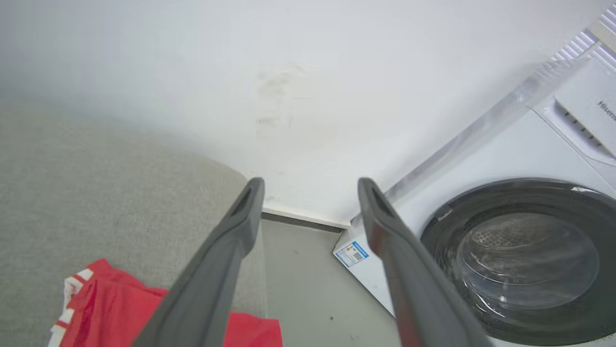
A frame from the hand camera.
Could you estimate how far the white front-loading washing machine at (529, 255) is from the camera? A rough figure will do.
0.55 metres.
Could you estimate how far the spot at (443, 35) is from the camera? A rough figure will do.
0.46 metres.
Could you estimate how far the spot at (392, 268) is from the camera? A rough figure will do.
0.07 metres.
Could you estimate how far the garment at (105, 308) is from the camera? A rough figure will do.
0.19 metres.
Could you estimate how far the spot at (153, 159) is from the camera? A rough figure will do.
0.35 metres.
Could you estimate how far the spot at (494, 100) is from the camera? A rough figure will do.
0.59 metres.
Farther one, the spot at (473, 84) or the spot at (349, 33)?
The spot at (473, 84).
